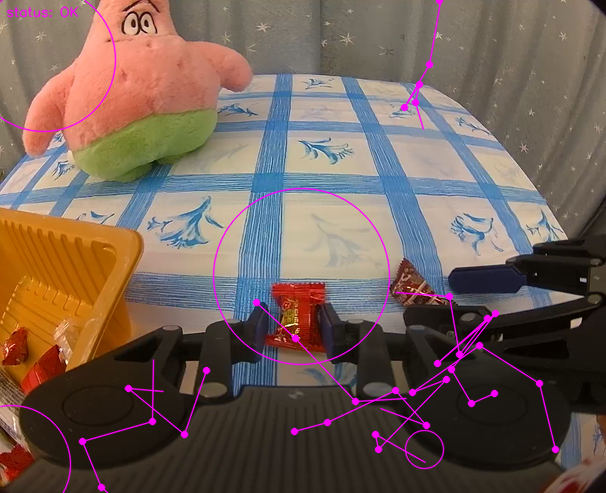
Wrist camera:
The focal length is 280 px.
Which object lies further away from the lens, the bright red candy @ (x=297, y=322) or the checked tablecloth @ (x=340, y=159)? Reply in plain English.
The farther one is the checked tablecloth.
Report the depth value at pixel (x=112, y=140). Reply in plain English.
Looks like 19cm.
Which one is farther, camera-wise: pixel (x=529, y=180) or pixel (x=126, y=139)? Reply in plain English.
Probably pixel (x=529, y=180).
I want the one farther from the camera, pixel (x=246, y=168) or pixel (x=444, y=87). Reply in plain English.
My answer is pixel (x=444, y=87).
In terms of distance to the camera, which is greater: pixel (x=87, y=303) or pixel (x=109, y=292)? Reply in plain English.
Pixel (x=87, y=303), I'd say.
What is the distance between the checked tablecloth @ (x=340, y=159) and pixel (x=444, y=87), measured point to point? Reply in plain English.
My estimate is 43cm.
